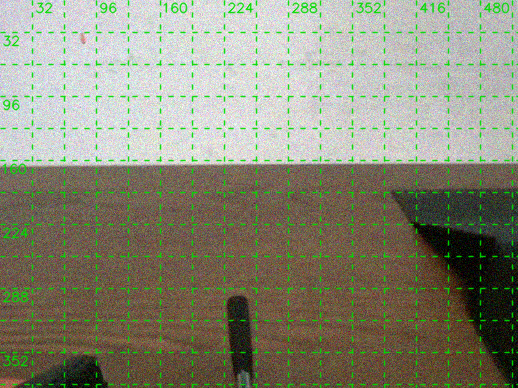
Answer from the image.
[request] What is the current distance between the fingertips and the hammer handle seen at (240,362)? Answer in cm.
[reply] 21.8
